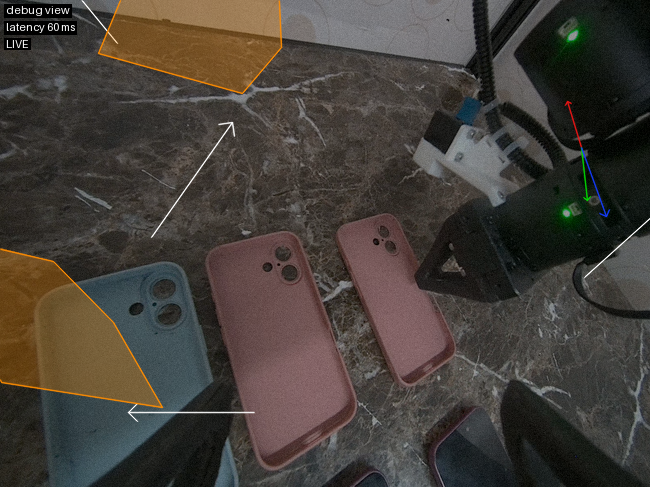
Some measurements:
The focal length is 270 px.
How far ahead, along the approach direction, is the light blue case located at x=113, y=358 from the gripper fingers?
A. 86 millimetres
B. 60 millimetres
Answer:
B.
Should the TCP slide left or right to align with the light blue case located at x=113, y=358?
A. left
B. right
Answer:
A.
